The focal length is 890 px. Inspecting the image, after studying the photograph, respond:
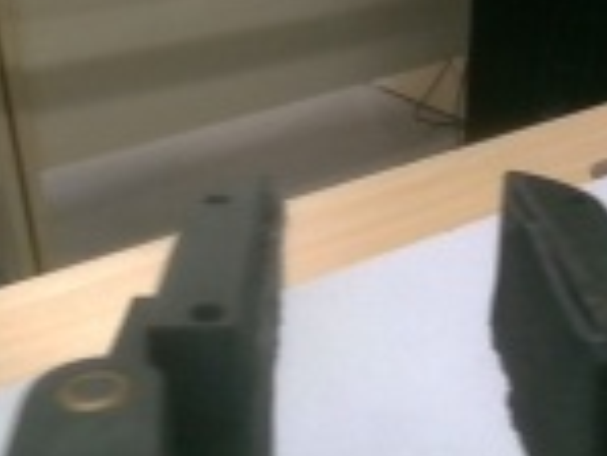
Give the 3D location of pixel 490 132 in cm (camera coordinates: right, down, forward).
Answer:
(31.3, -16.1, 147.4)

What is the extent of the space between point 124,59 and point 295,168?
0.597m

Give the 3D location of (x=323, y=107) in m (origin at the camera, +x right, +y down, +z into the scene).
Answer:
(0.052, -0.308, 2.250)

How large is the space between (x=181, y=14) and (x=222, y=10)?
7.7cm

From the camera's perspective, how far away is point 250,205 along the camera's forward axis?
3.94 inches

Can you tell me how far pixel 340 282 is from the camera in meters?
0.353

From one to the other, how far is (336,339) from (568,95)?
4.243 ft

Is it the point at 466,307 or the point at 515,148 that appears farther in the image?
the point at 515,148

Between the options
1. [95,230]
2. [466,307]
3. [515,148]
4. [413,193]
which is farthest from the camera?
[95,230]

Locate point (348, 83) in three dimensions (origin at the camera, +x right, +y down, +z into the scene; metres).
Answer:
(0.088, -0.285, 1.730)

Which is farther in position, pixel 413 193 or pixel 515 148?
pixel 515 148

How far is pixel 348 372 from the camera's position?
12.06 inches

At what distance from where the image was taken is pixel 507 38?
137.9 centimetres

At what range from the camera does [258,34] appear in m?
1.571

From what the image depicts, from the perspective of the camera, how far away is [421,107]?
88.65 inches

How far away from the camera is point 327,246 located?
1.391ft

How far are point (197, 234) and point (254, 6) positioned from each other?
1.503 meters

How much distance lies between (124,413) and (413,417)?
0.228 meters

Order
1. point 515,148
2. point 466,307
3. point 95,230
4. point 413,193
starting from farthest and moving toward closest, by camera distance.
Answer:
1. point 95,230
2. point 515,148
3. point 413,193
4. point 466,307

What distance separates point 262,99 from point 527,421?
156.9 centimetres

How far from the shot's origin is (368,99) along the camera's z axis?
7.508 ft

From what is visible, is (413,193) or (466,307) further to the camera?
(413,193)

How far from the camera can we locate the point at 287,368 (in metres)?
0.308
